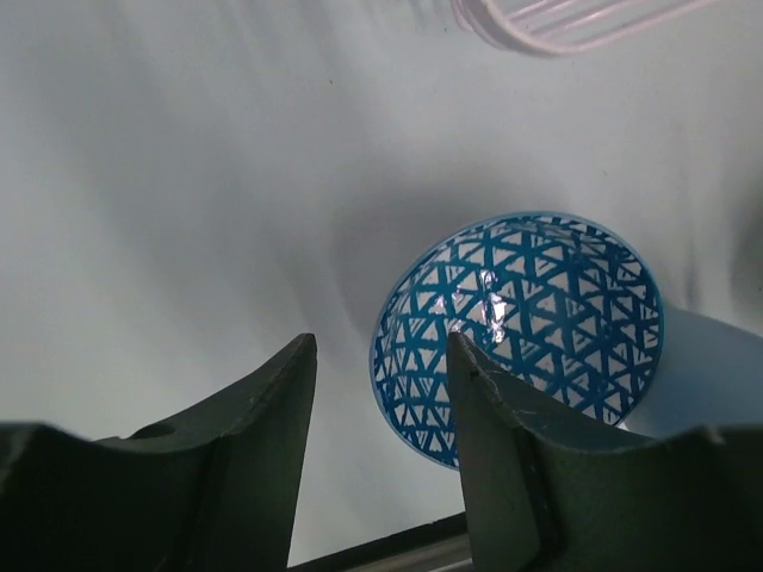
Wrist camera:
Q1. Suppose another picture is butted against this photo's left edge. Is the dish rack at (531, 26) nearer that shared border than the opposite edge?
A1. No.

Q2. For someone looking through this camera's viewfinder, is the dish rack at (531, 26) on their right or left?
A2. Right.

